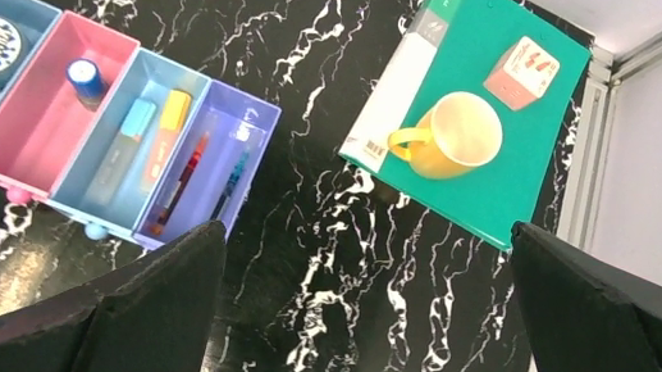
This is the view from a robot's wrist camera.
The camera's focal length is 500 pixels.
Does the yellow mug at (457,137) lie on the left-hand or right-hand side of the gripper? right
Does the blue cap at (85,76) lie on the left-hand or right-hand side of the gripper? left
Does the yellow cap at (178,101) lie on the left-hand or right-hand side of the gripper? left
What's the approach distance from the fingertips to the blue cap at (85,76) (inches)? 11.1
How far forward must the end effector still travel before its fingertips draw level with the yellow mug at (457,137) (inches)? 12.5
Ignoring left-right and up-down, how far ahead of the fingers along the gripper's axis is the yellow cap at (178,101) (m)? 0.312
